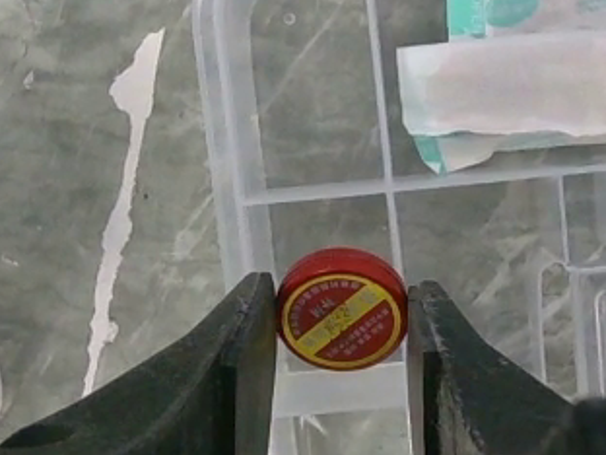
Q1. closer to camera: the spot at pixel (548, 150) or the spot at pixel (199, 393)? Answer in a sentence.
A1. In this photo, of the spot at pixel (548, 150) and the spot at pixel (199, 393), the one closer to the camera is the spot at pixel (199, 393).

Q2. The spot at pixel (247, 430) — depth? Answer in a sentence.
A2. The spot at pixel (247, 430) sits 10.5 cm from the camera.

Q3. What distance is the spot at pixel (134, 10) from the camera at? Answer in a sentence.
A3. Seen from the camera, the spot at pixel (134, 10) lies at a depth of 18.3 cm.

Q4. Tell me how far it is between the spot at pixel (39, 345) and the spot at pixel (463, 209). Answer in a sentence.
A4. The estimated distance from the spot at pixel (463, 209) to the spot at pixel (39, 345) is 10.9 cm.

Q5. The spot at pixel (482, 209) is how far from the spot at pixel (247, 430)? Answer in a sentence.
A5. In the real scene, the spot at pixel (247, 430) and the spot at pixel (482, 209) are separated by 9.6 cm, point to point.

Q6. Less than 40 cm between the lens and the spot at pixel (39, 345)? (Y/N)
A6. Y

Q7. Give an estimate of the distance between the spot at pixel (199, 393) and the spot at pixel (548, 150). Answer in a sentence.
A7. Going straight from the spot at pixel (199, 393) to the spot at pixel (548, 150) covers 11.8 cm.

